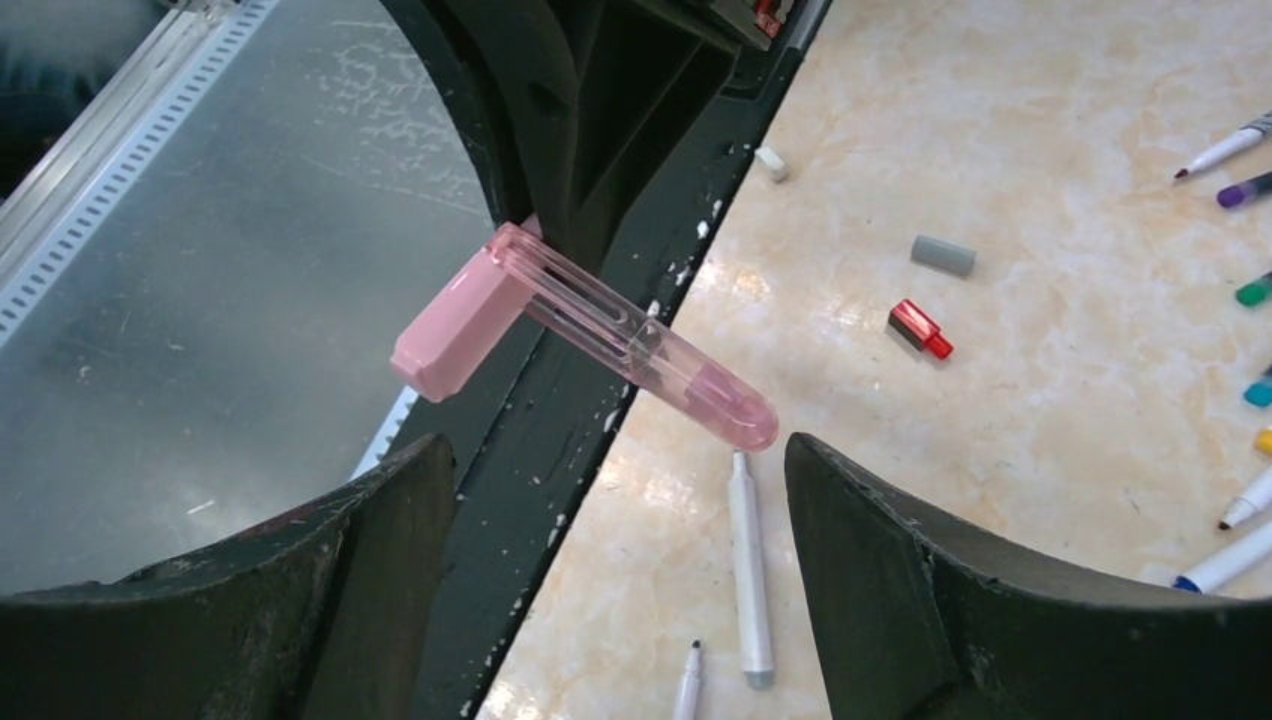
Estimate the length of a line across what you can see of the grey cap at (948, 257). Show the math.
Physical size ~ 3.1 cm
Opposite edges: (912, 246), (972, 265)
Size in pixels = sqrt((972 - 912)**2 + (265 - 246)**2) = 63 px
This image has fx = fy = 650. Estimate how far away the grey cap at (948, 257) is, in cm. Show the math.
Distance from the camera = focal length * physical size / size in pixels = 650 * 3.1 / 63 = 32.0 cm
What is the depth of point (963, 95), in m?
0.379
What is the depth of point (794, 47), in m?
0.421
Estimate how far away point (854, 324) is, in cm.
34.0
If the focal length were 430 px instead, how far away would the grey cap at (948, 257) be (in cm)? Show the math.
Distance from the camera = focal length * physical size / size in pixels = 430 * 3.1 / 63 = 21.2 cm
